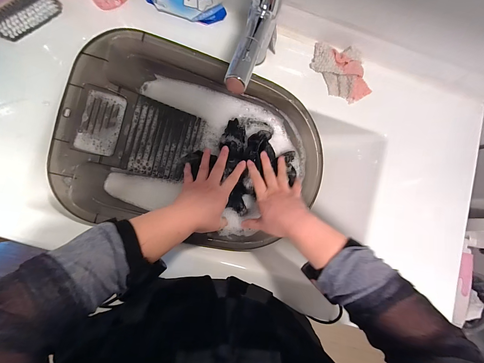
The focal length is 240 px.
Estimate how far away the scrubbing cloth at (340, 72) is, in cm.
45.6
